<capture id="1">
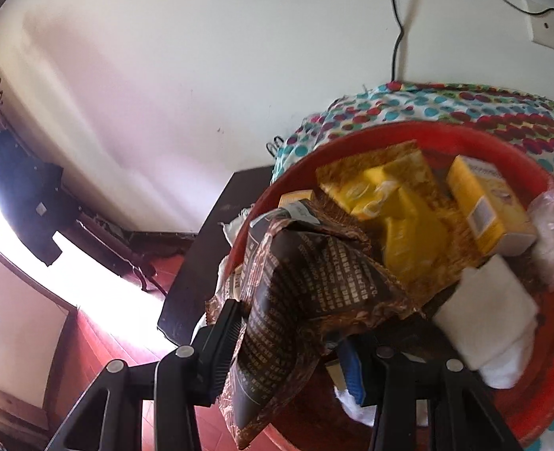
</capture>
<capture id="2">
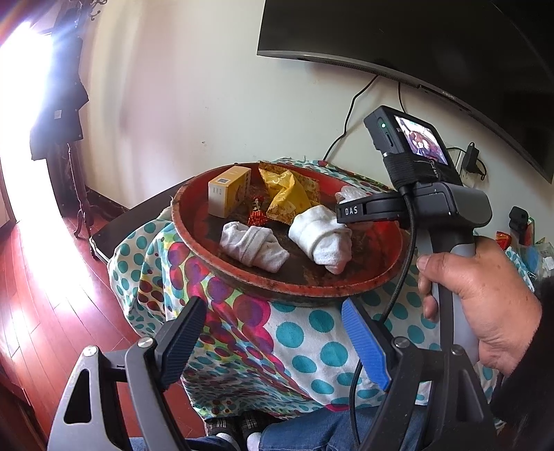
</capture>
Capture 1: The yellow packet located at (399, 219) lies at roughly 14.7 cm from the camera.
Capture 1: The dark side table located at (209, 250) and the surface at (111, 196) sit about 123.7 cm from each other.
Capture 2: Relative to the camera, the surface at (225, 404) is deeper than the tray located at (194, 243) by 25.1 cm.
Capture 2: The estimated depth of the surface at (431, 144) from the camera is 13.2 cm.
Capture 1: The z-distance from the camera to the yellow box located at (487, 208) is 12.4 cm.
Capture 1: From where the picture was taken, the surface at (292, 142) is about 47.1 cm away.
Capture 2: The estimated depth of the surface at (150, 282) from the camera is 29.1 cm.
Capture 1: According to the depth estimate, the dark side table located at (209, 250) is 53.5 cm from the camera.
